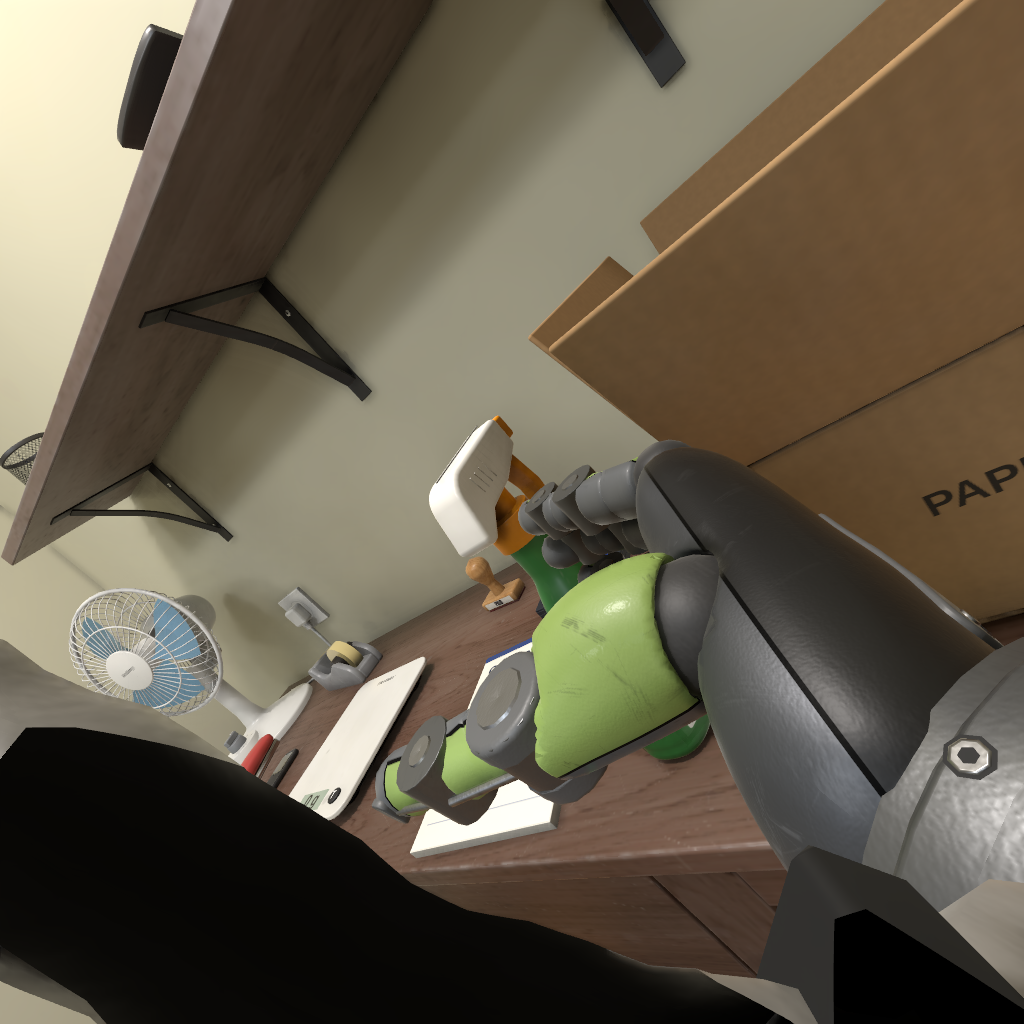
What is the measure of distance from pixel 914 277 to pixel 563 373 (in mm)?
458

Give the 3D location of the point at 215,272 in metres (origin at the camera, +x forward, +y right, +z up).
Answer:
(0.567, -0.318, 0.257)

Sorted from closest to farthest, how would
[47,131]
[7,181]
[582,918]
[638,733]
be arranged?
[638,733]
[582,918]
[47,131]
[7,181]

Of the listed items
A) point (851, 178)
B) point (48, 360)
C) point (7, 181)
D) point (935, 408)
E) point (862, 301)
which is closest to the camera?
point (851, 178)

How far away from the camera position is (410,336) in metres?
0.653

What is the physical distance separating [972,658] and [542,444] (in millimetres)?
627

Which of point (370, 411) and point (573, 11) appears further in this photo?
point (370, 411)

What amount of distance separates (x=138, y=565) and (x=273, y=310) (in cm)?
78.8

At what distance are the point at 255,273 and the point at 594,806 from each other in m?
0.672

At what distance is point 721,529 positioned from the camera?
0.091 meters

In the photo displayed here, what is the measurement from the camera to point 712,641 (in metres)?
0.077

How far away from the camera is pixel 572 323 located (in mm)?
296

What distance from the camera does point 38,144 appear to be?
0.666 meters

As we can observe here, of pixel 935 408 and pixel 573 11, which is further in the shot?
pixel 573 11

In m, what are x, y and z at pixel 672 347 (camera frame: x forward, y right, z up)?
(0.194, 0.059, 0.060)

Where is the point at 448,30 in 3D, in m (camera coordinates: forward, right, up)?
(0.475, -0.057, 0.433)

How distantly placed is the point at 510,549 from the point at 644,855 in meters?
0.184

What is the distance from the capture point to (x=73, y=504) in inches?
32.43

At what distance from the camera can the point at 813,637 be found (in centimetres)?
6.5

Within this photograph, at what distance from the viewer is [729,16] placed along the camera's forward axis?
1.363 feet

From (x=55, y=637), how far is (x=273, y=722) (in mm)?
612

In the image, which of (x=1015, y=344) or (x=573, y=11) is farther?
(x=573, y=11)

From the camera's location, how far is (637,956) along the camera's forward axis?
40.0 cm
